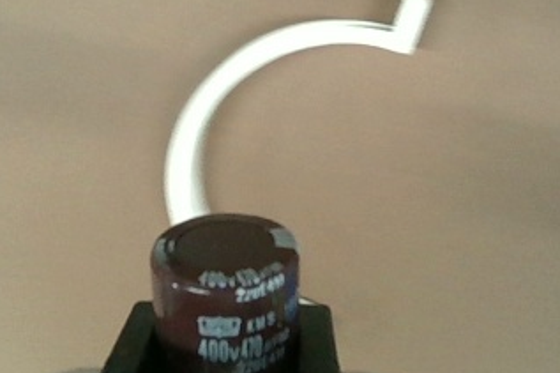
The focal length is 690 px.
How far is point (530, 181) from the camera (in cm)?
32.5
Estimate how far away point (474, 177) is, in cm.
32.9
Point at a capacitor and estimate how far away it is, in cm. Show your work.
Location: (225, 267)
Endpoints: (162, 347), (298, 345)
Span in pixels = sqrt((298 - 162)^2 + (347 - 345)^2) = 136 px
Real span: about 2.7 cm
Depth = focal length * real span / span in pixels = 690 * 2.7 / 136 = 13.7 cm
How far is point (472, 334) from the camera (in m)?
0.357
